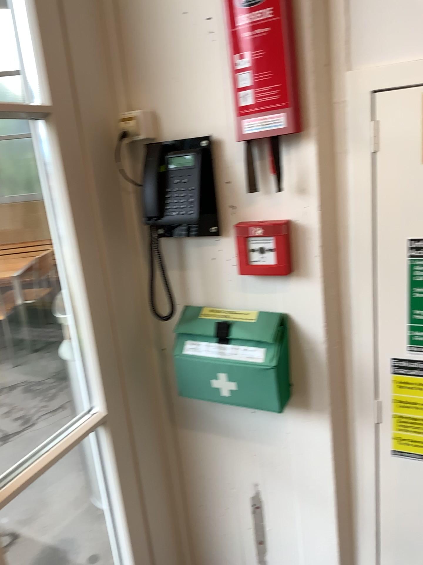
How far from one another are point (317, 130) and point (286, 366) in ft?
1.97

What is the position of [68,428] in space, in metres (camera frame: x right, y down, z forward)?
(-0.37, 0.40, 1.23)

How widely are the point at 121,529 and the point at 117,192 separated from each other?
100 cm

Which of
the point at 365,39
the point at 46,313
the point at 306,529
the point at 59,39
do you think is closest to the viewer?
the point at 365,39

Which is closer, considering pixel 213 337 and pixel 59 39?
pixel 59 39

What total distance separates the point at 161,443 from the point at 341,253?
83cm

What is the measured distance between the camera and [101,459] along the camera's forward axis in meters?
1.35

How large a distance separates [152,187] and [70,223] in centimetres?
22

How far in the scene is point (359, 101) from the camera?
104cm

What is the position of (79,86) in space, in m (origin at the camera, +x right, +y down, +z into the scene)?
(-0.32, -0.46, 1.14)

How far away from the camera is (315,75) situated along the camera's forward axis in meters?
1.05

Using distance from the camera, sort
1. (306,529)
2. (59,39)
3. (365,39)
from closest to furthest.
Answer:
1. (365,39)
2. (59,39)
3. (306,529)

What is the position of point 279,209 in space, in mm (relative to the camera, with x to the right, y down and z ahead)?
(170, -163, 1152)

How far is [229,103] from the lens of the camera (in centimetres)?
113

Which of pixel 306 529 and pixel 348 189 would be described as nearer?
pixel 348 189

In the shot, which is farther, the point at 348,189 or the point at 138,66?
the point at 138,66

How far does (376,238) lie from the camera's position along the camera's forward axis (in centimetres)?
111

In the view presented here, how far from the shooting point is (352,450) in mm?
1288

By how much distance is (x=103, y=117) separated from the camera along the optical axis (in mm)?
1221

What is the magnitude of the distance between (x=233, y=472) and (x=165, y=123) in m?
1.04

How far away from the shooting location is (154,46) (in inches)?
46.6

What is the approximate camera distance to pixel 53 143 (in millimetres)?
1100

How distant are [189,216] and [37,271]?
2.24ft
